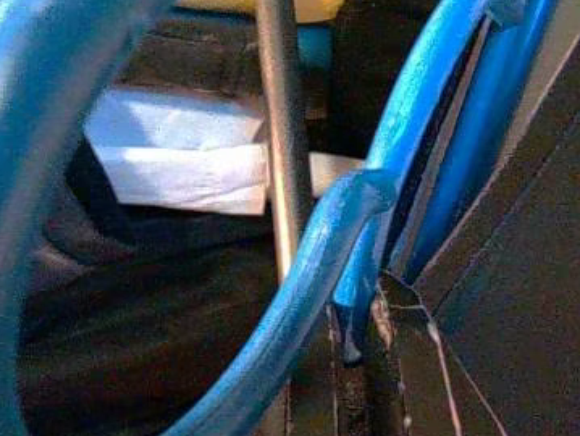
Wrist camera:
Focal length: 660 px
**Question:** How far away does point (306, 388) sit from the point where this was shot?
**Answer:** About 0.076 m.

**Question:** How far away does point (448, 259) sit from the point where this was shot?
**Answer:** About 0.107 m.

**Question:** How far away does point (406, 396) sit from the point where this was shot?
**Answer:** About 0.073 m.

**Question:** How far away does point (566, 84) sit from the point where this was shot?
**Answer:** About 0.112 m.

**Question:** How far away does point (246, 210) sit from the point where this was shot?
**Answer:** About 0.340 m.

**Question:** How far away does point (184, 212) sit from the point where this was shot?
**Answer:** About 0.338 m.

